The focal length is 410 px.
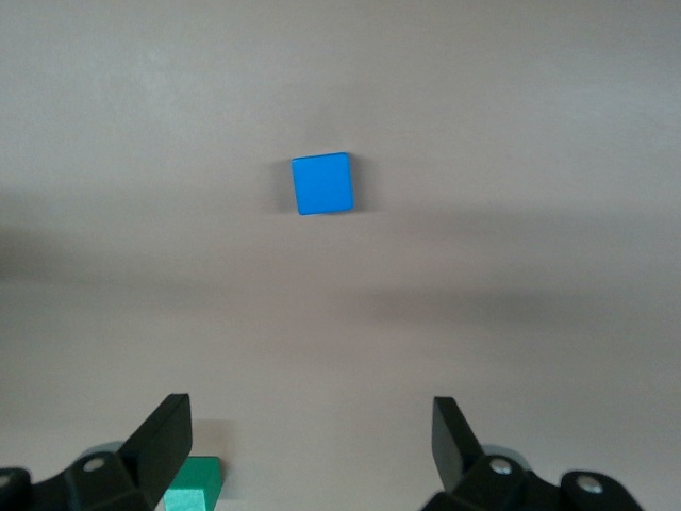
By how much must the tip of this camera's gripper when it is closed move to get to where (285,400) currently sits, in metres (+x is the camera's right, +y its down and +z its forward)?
(-0.055, 0.105, 0.308)

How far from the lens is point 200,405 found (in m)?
0.475

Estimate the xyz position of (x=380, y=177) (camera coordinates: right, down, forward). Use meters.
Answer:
(0.036, -0.078, 0.402)

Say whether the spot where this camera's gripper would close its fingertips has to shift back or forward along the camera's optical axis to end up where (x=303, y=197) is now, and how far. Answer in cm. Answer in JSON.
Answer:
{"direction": "forward", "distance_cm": 19.7}

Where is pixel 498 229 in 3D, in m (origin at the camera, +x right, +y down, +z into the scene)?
(0.156, -0.028, 0.414)

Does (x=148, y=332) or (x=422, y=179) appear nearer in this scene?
(x=422, y=179)

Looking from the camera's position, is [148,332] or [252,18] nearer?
[252,18]

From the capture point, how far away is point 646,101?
0.379 m

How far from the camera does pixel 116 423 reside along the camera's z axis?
484 millimetres

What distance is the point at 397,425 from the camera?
18.82 inches

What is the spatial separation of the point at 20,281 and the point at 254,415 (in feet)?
0.960

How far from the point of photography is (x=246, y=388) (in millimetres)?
468

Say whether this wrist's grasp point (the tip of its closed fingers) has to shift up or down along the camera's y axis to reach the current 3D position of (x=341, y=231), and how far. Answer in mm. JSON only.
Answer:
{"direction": "up", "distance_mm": 86}

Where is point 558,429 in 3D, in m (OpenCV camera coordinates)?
(0.250, 0.201, 0.476)

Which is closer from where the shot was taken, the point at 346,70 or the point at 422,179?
the point at 346,70

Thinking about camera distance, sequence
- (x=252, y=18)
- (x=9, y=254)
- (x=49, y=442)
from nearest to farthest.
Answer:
(x=252, y=18) < (x=9, y=254) < (x=49, y=442)

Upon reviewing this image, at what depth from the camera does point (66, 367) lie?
465mm

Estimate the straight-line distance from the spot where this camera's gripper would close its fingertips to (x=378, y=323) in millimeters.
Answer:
284

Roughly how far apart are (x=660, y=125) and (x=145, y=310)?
1.797 feet

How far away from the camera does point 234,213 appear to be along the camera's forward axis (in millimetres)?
413

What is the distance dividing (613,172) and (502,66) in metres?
0.151

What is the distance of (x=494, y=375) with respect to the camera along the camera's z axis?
1.502 feet

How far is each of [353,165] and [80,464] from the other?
33.6 centimetres

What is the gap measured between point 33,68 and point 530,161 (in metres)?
0.476

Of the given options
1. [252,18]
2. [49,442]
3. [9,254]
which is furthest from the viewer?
[49,442]

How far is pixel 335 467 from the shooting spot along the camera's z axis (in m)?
0.496

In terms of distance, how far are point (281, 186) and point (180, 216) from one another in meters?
0.108
